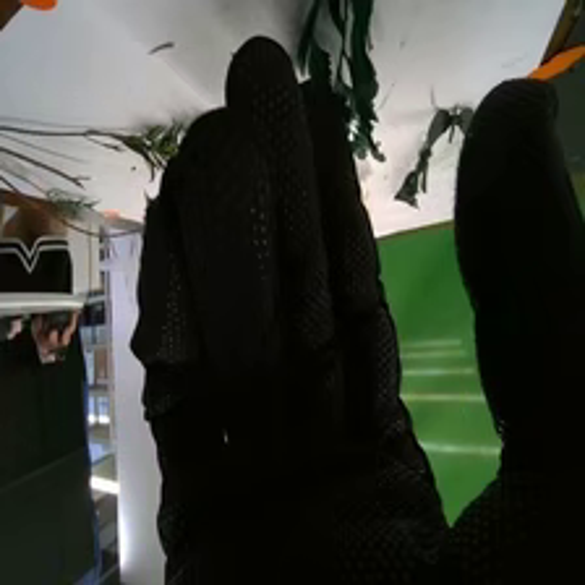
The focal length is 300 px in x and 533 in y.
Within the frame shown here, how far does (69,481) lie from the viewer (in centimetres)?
83.8

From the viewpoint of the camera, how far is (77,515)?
2.764 feet

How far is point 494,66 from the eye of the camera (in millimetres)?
138

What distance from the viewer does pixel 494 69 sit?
14.0cm

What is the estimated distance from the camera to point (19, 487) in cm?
78.6

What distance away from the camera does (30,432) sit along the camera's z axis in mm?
802

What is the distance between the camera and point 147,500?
124.82 inches

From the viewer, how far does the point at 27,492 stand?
2.594 feet

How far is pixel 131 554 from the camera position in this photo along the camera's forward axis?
3.230 meters

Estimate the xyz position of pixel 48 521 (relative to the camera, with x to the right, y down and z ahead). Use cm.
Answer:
(-68.3, 35.9, 80.9)
